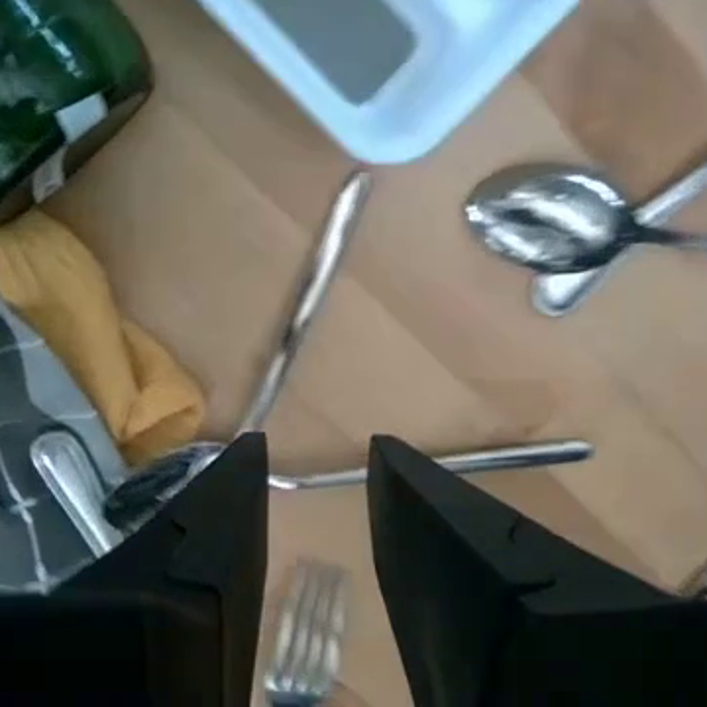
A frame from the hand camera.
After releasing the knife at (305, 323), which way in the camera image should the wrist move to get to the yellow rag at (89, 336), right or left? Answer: left
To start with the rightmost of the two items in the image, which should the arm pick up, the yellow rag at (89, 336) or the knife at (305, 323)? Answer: the knife
